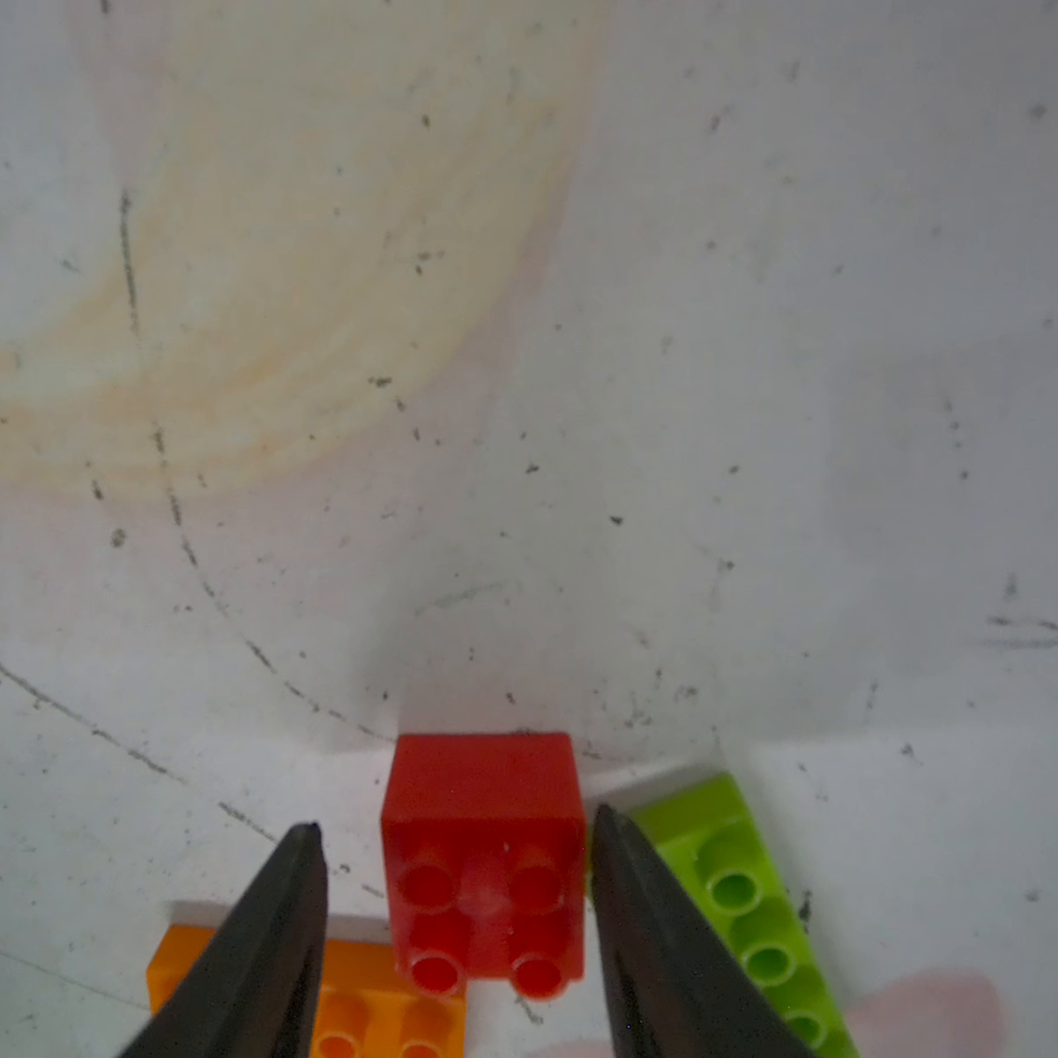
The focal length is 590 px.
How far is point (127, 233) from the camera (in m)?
0.089
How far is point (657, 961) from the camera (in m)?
0.070
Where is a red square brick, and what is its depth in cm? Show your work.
Location: (482, 881)
Edges: (384, 867), (584, 867)
Apparent size = 584 - 384 = 200 px
True size ~ 3.0 cm
Depth = focal length * true size / apparent size = 590 * 3.0 / 200 = 8.8 cm
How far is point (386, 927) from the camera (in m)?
0.123
